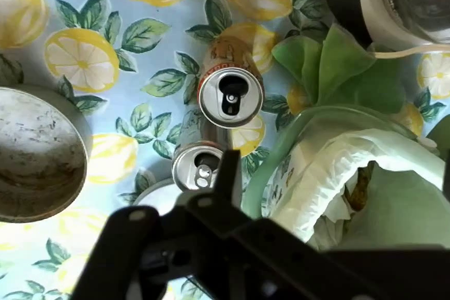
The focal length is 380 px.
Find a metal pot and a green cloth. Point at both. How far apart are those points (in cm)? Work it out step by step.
Metal pot: pixel (15, 131), depth ≈ 45.5 cm
Green cloth: pixel (344, 76), depth ≈ 43.8 cm
Gap in the image plane ≈ 39.6 cm
Depth gap = 45.5 − 43.8 = 1.7 cm
Straight-line distance = √(gap in the image plane² + depth gap²) = √(39.6² + 1.7²) = 39.6 cm
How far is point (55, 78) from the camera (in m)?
0.439
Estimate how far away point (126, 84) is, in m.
0.451
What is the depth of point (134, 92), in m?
0.456
